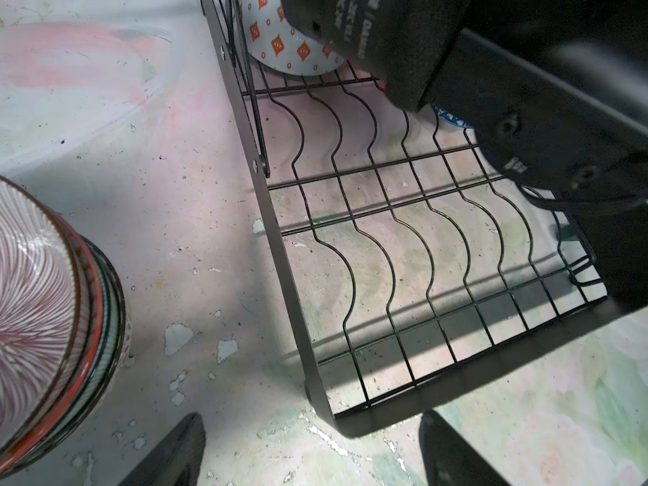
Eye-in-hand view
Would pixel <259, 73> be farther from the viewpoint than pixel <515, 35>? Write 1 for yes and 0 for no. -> 1
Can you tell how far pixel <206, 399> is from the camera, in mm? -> roughly 175 millimetres
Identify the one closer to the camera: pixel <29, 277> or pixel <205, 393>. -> pixel <29, 277>
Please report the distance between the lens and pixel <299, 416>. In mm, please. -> roughly 183 millimetres
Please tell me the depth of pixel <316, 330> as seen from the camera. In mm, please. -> roughly 206 millimetres
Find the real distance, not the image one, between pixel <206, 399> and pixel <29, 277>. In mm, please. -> roughly 117 millimetres
